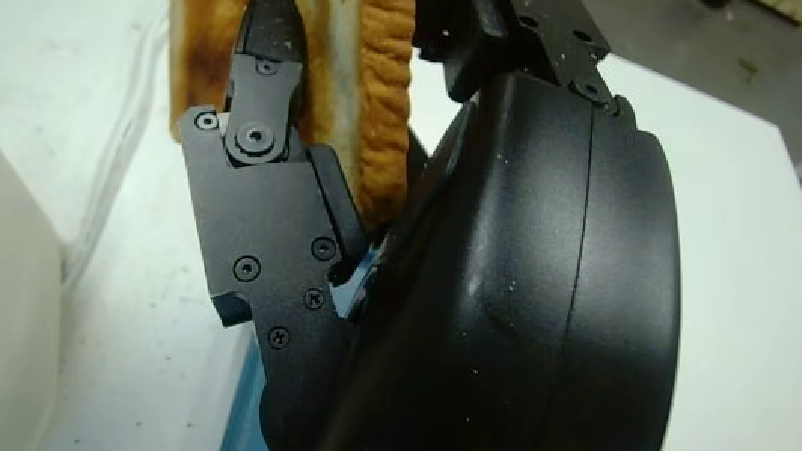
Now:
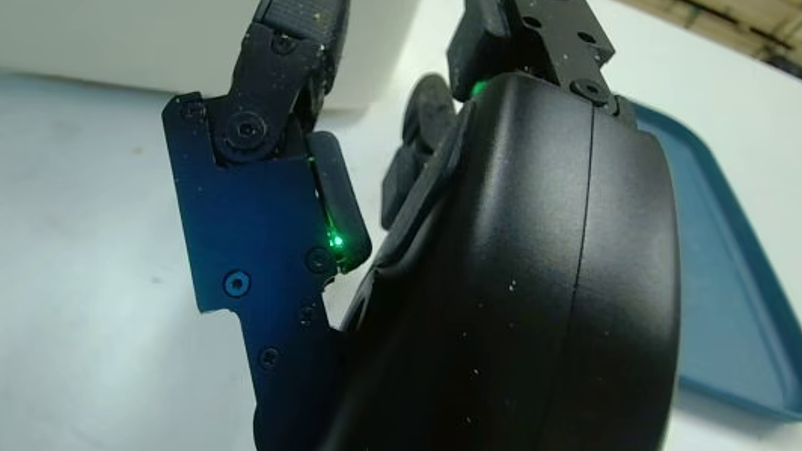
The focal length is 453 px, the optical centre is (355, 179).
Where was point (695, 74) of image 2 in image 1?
hidden
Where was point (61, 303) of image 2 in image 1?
out of view
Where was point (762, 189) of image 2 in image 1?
hidden
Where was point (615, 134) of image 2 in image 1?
on the gripper
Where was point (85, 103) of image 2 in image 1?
out of view
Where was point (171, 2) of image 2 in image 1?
out of view
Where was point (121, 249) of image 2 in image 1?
out of view
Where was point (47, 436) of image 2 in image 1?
out of view
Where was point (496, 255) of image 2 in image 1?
on the gripper
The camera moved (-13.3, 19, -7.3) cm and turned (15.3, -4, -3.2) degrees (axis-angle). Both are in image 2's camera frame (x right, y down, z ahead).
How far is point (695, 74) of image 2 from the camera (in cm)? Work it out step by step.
Match in image 1: hidden, so can't triangulate
Depth: about 44.3 cm
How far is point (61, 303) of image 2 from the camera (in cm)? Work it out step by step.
Match in image 1: out of view, so can't triangulate
Depth: about 17.3 cm
